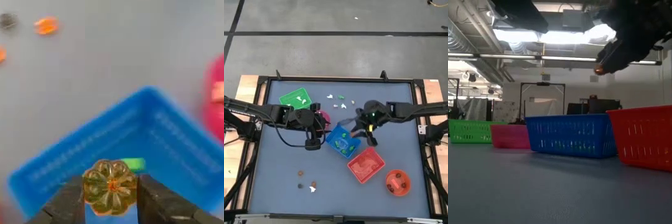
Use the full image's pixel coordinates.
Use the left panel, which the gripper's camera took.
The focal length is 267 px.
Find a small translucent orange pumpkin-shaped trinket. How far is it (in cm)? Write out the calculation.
Position in the image: (109, 187)
Endpoints: (110, 160), (110, 215)
Apparent size = 215 − 160 = 55 px
Actual size ≈ 2.1 cm
Depth = focal length × actual size ÷ apparent size = 267 × 2.1 ÷ 55 = 10.2 cm
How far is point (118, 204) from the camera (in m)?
0.103
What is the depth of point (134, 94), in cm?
23.6
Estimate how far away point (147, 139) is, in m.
0.271
